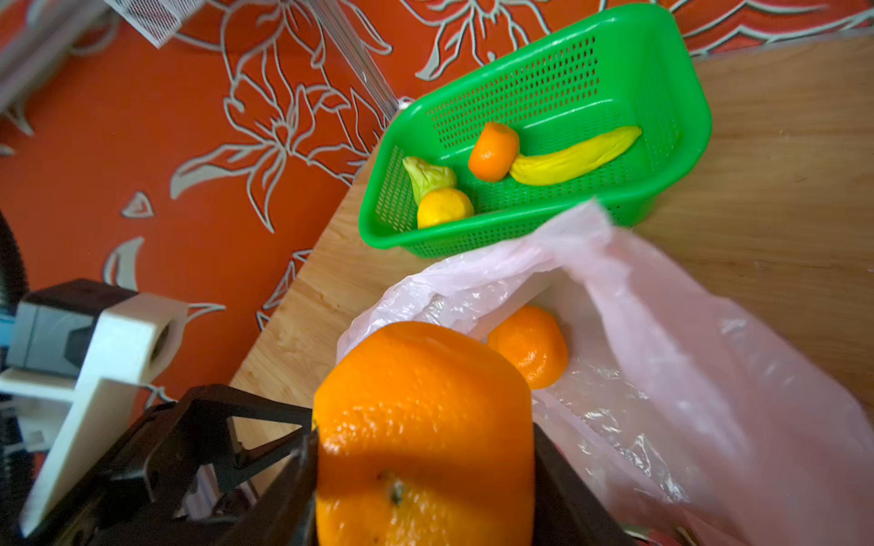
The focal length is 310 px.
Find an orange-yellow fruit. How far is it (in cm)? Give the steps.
Position in the image: (423, 404)
Edges: (319, 434), (532, 434)
Apparent size = 532 - 319 = 213 px
True size ~ 5.7 cm
Distance from the camera = focal length * true size / apparent size = 310 * 5.7 / 213 = 8.3 cm
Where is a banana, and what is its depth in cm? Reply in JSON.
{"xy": [547, 169], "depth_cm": 37.8}
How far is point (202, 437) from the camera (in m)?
0.198
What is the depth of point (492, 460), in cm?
7.6
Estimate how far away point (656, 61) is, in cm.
31.0
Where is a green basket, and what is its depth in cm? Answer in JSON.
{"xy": [608, 74], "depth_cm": 39.3}
